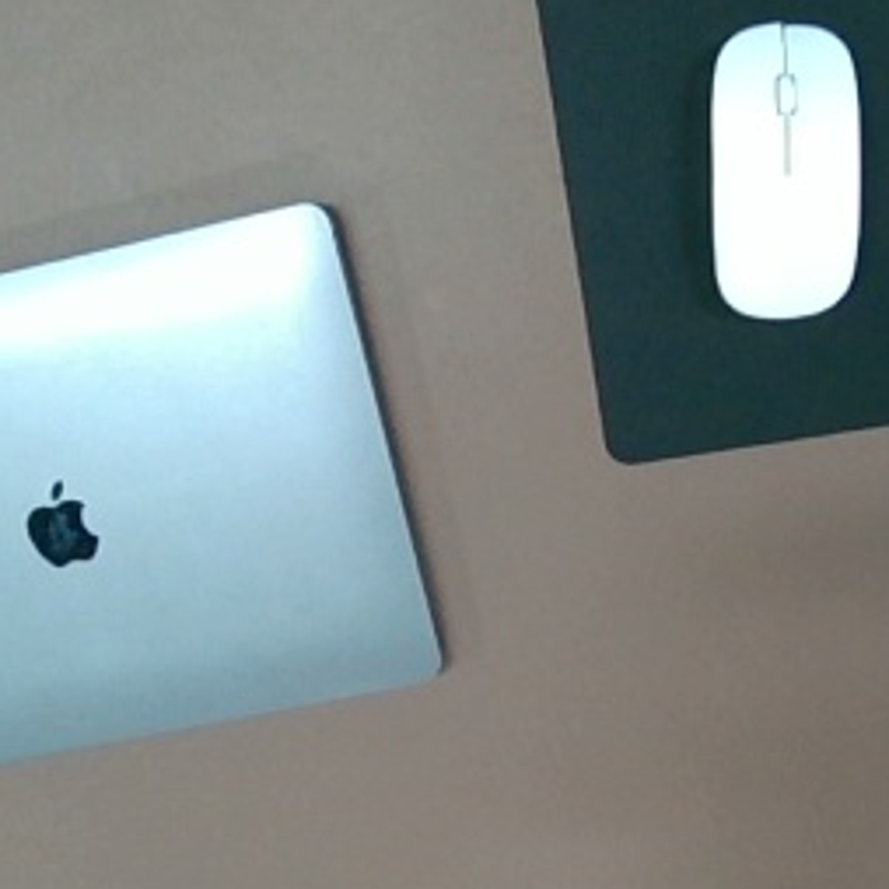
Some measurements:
1. Would shoving the silver laptop leftward bring it closer to the middle of the picture?
No.
2. Which would need the smaller protective sleeve, the mouse or the silver laptop?
The mouse.
3. If a strip of tape covers one side edge of the picture far enough to hide the mouse but not the silver laptop, which edge is it on: right or left?
Right.
4. On a crowded shelf, which would be harder to squeeze into a gap, the mouse or the silver laptop?
The silver laptop.
